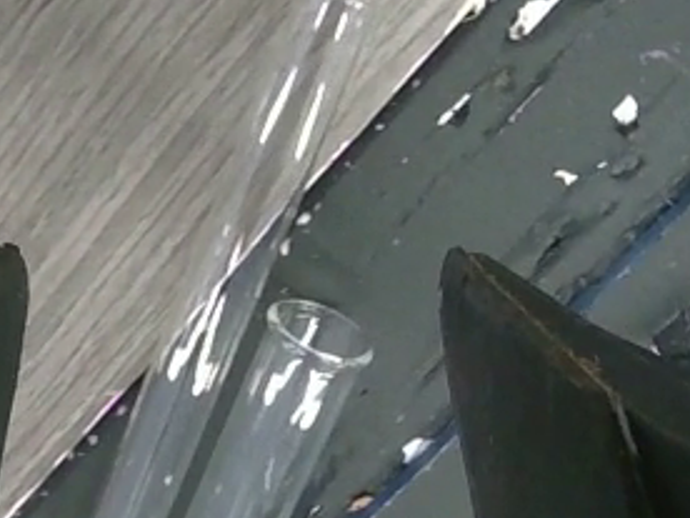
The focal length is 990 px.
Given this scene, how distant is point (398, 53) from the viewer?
18.4cm

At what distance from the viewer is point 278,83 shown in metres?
0.18

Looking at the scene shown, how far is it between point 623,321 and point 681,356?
0.046ft

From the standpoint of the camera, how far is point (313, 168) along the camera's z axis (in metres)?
0.19

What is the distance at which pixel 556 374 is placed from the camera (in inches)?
3.96

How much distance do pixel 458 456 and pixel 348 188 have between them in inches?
2.67

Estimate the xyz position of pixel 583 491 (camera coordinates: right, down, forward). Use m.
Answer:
(0.021, 0.021, 0.094)

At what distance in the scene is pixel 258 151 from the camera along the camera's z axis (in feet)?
0.62

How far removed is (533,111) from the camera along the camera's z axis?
194mm

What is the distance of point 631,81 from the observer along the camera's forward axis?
0.19m

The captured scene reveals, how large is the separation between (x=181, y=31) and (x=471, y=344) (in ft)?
0.27

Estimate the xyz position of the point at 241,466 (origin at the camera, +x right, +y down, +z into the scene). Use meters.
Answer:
(-0.023, 0.045, 0.220)

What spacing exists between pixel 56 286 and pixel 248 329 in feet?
0.13

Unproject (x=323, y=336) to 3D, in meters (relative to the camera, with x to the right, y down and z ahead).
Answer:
(-0.005, 0.016, 0.209)

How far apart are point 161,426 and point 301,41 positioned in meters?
0.09

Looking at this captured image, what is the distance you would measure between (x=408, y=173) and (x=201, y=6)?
0.05 m

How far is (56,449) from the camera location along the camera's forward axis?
21.1 cm

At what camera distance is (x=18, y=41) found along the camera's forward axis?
0.563ft
